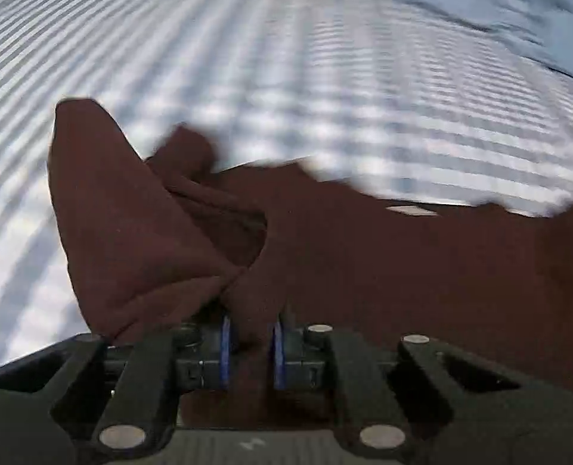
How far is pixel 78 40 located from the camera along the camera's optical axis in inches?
22.57

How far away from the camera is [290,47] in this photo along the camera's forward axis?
62.6 cm

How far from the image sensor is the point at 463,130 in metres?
0.544

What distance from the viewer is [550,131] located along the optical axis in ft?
1.946

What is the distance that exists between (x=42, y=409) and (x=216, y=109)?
18.25 inches

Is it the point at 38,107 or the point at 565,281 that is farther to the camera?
the point at 38,107

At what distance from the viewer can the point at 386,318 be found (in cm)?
31.5

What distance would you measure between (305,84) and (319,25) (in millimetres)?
220

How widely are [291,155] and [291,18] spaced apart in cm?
38.5

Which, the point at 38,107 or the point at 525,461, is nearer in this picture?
the point at 525,461

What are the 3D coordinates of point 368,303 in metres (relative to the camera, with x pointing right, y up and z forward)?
(0.060, -0.052, 0.322)

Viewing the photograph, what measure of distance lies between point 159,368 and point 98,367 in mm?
15

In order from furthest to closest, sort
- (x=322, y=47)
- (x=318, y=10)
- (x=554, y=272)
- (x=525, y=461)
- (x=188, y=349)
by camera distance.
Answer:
(x=318, y=10), (x=322, y=47), (x=554, y=272), (x=188, y=349), (x=525, y=461)

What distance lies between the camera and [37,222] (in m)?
0.347

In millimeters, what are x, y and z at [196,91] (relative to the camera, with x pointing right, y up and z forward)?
(-108, 169, 510)

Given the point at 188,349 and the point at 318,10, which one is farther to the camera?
the point at 318,10

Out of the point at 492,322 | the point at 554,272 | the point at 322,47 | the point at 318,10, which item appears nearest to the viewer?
the point at 492,322

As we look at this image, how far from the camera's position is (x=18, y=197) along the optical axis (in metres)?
0.362

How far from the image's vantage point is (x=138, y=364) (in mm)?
84

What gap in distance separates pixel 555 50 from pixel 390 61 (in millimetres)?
474

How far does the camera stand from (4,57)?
525mm

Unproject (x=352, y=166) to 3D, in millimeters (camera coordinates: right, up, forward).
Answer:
(68, 68, 456)

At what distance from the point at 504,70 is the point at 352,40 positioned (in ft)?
0.993
